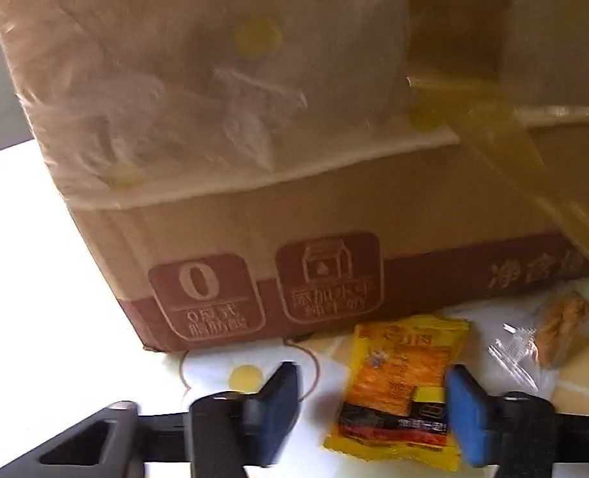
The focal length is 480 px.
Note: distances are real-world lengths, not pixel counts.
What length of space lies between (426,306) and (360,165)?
7.5 centimetres

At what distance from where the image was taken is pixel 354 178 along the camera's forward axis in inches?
5.56

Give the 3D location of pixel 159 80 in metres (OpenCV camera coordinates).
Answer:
(-0.035, -0.040, 0.114)

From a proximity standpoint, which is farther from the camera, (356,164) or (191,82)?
(356,164)

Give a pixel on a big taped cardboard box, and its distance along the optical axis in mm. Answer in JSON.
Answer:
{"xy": [380, 83], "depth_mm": 118}

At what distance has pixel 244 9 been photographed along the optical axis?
10.5 cm

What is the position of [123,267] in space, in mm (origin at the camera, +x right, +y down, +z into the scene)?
(-59, 9, 158)

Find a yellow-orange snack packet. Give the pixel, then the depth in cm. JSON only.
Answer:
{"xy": [399, 392], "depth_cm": 15.5}

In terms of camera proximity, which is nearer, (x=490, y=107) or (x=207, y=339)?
(x=490, y=107)

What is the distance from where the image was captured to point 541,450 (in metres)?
0.072

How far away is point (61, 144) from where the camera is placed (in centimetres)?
12.4

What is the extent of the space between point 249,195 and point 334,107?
3.8 centimetres

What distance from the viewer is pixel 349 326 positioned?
187 millimetres

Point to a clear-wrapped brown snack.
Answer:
(560, 328)

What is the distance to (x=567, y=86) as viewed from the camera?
0.120 metres

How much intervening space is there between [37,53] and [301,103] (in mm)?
72

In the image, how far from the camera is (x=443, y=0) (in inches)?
4.10

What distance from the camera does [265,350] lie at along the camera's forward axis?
0.192 m

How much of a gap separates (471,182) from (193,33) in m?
0.094

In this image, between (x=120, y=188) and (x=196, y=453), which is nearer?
(x=196, y=453)
